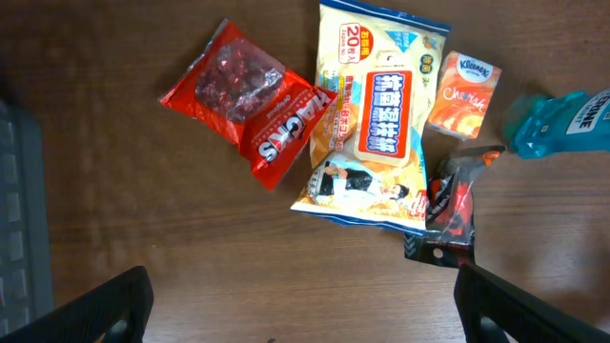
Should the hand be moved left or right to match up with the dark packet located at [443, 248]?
right
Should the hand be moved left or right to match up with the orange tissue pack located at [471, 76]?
right
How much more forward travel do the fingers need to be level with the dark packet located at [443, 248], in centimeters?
18.1cm along the approach axis.
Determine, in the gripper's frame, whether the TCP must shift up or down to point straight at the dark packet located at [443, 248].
Shift down.
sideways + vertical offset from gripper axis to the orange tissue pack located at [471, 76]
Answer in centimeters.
The gripper should go 16.2cm right and 2.4cm up.
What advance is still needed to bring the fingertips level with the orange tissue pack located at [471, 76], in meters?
0.241m from the fingertips.
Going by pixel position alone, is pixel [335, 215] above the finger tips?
Yes.
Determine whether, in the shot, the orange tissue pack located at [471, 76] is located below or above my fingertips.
The orange tissue pack located at [471, 76] appears above the fingertips in the shot.
